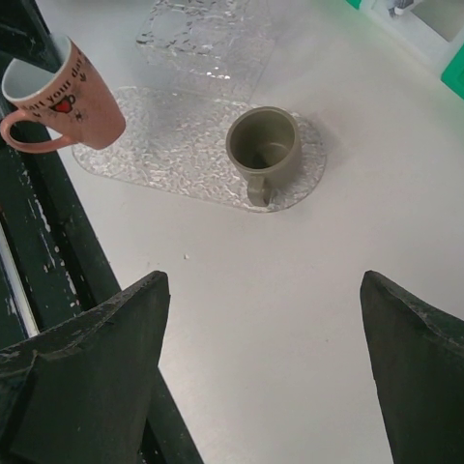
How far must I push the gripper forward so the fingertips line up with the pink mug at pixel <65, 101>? 0.212 meters
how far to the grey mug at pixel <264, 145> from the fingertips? 0.279 meters
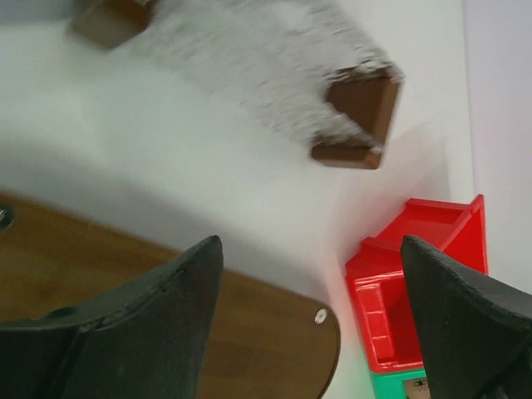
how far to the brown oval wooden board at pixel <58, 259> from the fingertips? 0.112 meters
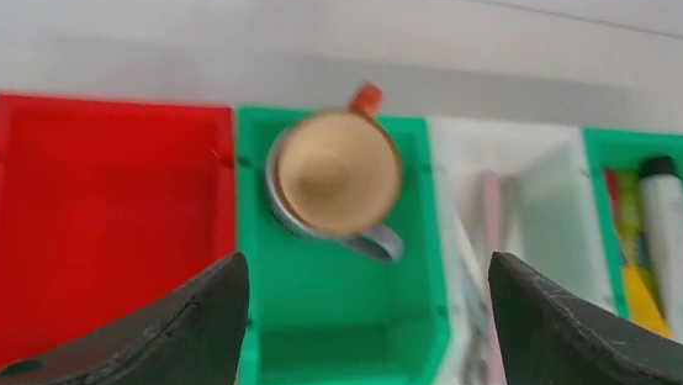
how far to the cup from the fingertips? 0.137 meters
